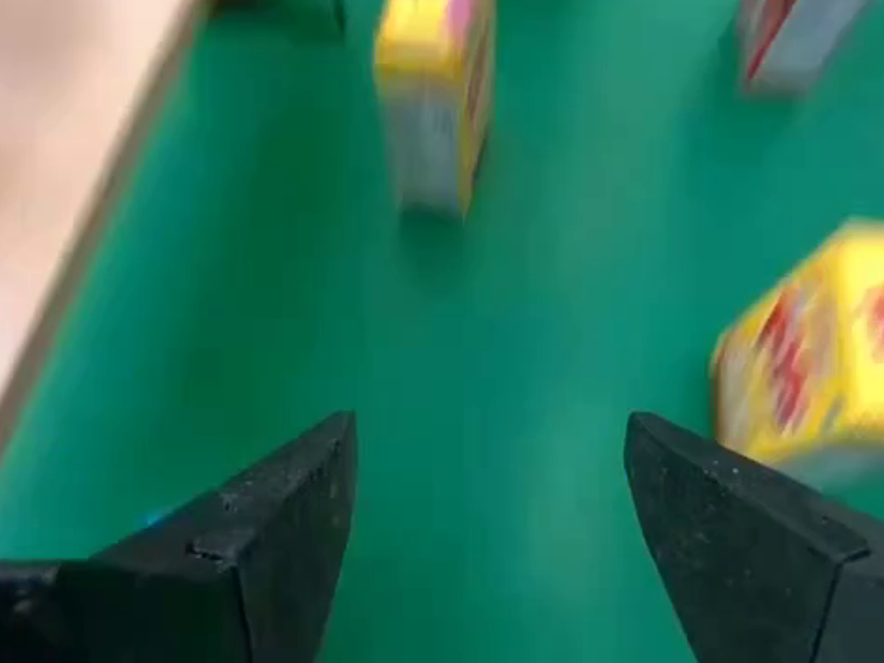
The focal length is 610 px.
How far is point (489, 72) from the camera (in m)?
0.327
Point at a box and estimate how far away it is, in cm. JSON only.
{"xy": [847, 369], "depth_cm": 20.5}
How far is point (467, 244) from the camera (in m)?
0.360
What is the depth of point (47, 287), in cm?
19.2
